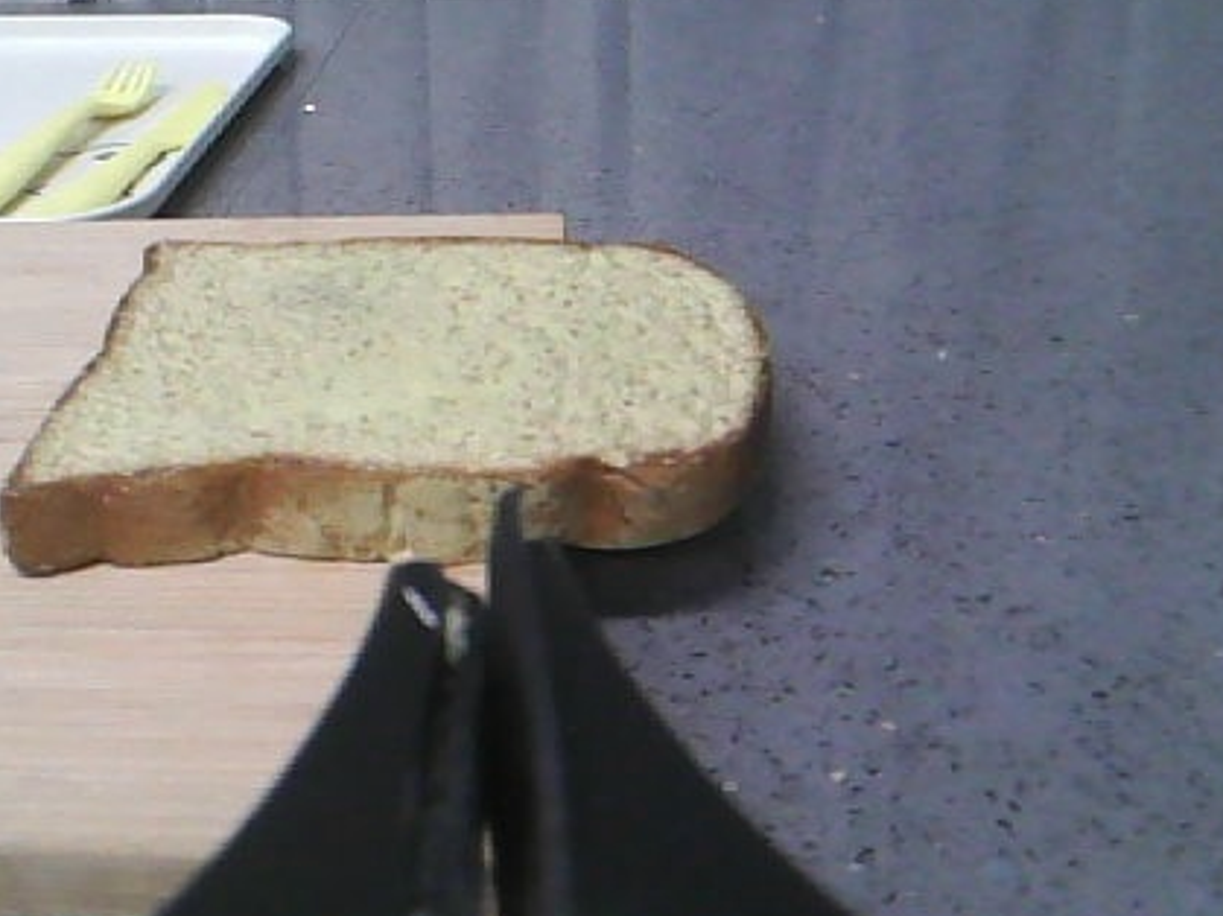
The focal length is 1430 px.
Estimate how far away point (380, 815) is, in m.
0.077
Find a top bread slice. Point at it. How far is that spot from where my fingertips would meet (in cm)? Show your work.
Where the fingertips would meet: pixel (489, 666), depth: about 11.7 cm
Top bread slice: pixel (316, 401), depth: about 28.3 cm
Forward = object depth - fingertip depth = 28.3 - 11.7 = 16.6 cm
Right of the fingertips: about -3.0 cm
Down from the fingertips: about -0.6 cm
Distance = sqrt(forward^2 + right^2 + down^2) = sqrt(16.6^2 + (-3.0)^2 + (-0.6)^2) = 16.9 cm
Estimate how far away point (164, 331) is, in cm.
31.6
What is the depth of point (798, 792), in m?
0.226
